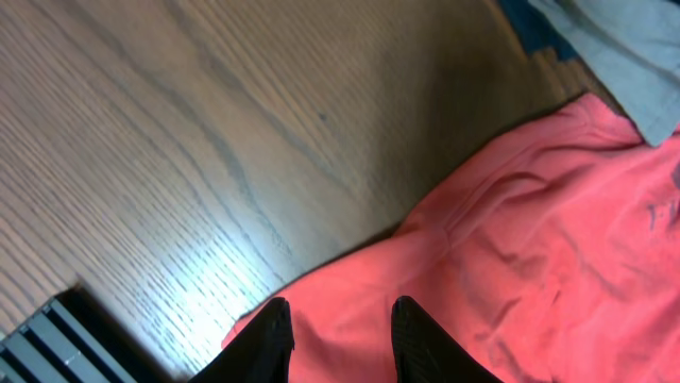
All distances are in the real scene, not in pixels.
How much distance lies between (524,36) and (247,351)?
1.041 ft

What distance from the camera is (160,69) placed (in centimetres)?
26.3

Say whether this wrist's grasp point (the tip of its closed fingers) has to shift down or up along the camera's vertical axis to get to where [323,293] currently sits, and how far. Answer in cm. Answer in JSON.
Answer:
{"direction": "down", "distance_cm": 4.6}

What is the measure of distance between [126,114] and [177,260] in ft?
0.387

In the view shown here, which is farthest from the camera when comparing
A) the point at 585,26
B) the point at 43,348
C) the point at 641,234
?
the point at 641,234

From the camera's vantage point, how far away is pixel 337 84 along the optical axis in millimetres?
273

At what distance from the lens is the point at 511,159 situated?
28.3 centimetres

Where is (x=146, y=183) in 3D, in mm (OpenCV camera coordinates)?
(-151, -7, 263)

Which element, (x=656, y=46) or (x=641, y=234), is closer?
(x=656, y=46)

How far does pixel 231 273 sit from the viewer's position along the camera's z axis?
10.57 inches

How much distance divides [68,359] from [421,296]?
0.866ft

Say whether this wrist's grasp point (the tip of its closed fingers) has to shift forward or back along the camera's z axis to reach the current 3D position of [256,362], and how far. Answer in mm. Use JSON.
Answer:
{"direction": "back", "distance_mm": 34}

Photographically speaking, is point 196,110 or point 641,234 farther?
point 641,234

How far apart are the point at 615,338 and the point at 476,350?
119 mm

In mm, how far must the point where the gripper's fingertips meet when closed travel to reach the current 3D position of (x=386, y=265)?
185

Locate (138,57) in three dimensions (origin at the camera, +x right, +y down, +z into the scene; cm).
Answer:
(-15.6, -10.3, 26.2)

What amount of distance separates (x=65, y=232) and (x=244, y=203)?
0.448ft

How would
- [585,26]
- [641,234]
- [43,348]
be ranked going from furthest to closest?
1. [641,234]
2. [585,26]
3. [43,348]

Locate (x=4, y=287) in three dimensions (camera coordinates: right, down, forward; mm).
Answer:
(-253, 72, 256)

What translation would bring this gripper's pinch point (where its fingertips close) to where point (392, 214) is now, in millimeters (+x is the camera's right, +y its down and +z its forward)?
(41, -16, 182)

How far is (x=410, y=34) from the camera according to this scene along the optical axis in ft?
0.910

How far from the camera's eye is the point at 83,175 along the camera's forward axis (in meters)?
0.260

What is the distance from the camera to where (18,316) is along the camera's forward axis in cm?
25.8

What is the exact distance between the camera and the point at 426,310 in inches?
10.99

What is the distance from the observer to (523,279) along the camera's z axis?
283mm

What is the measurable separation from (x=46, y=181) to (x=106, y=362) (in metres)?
0.142
